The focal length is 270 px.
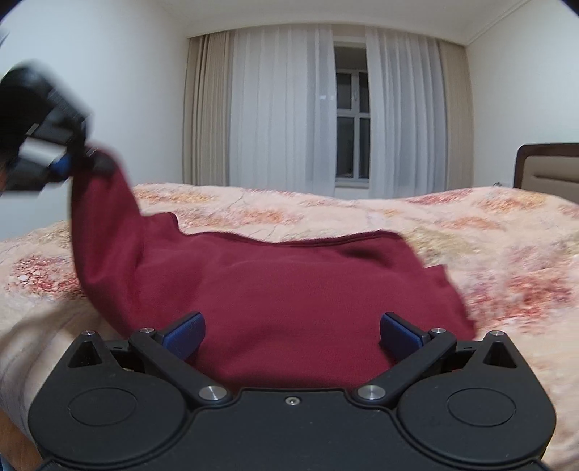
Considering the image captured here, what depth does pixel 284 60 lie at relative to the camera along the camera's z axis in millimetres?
2399

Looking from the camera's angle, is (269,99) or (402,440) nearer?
(402,440)

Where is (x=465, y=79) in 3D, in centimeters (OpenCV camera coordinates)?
(194.8, -190.7, 214.7)

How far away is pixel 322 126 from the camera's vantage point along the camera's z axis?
2.577 metres

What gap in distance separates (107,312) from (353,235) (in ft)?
0.964

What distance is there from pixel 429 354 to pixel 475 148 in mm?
3174

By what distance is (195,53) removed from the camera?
2.377 m

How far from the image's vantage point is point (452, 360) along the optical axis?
78 mm

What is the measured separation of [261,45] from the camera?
2356 mm

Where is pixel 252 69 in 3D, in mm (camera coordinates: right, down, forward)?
(-450, -1941, 2454)

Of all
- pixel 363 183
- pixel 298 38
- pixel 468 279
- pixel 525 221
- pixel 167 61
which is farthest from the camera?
pixel 363 183

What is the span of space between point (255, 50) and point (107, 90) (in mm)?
1709

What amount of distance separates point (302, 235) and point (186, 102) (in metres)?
2.902

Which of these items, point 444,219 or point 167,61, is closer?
point 444,219

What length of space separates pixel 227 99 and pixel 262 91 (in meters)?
0.394

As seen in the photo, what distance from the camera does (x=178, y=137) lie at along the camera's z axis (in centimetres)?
254.9

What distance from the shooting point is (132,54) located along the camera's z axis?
4.975 feet

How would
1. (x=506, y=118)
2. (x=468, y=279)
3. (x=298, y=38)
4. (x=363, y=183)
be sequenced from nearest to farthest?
(x=468, y=279)
(x=506, y=118)
(x=298, y=38)
(x=363, y=183)

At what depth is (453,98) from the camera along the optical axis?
225.2 cm

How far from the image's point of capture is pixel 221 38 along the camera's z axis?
2.323 meters

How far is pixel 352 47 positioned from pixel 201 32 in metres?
1.736

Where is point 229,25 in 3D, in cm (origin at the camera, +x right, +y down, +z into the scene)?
(-70.5, -246.1, 217.0)

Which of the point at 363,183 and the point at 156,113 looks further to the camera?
the point at 363,183
